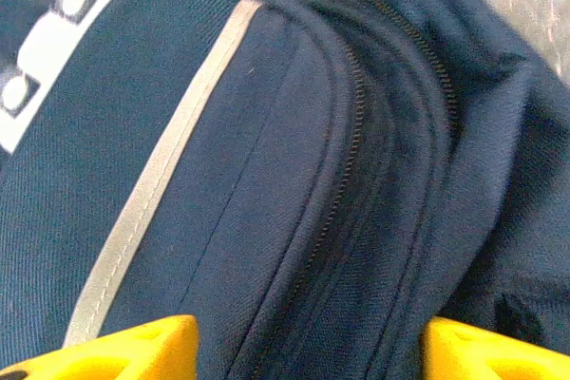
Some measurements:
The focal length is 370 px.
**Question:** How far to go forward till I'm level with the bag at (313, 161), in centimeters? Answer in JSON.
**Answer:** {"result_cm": 2.3}

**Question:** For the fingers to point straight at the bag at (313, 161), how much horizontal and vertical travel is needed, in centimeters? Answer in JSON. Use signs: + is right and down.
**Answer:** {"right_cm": 0.1, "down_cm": -3.8}

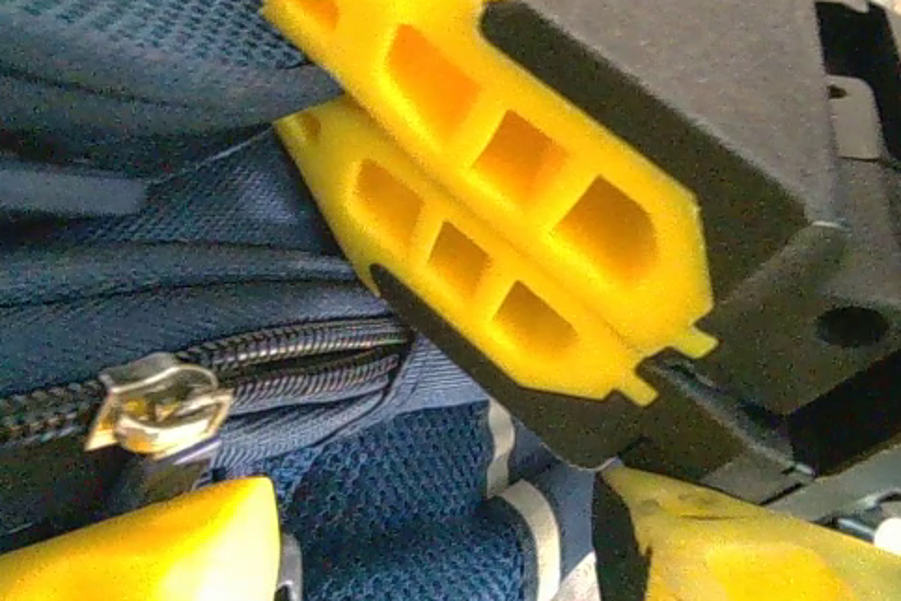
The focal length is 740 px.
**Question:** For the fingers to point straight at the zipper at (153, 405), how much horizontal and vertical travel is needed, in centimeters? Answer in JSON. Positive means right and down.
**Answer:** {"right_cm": -3.2, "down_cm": -2.0}

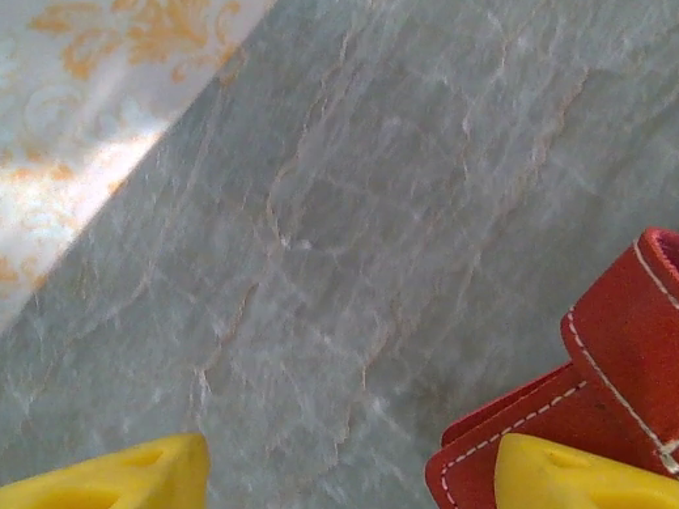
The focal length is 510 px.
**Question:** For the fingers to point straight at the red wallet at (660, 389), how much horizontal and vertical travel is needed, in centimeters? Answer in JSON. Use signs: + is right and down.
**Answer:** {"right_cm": 4.3, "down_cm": -2.5}

